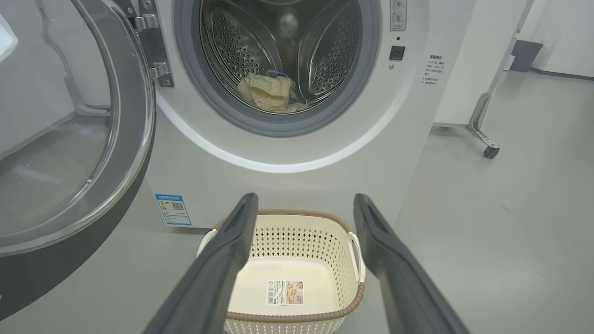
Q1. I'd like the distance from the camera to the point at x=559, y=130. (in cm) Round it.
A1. 133 centimetres

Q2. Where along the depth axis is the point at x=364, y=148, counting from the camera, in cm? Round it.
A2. 48 centimetres

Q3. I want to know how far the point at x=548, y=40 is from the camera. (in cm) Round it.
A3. 237 centimetres

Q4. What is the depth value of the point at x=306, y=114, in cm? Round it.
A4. 49 centimetres

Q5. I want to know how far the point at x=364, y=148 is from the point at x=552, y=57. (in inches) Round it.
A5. 133 inches

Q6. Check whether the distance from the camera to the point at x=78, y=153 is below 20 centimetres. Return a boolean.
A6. false

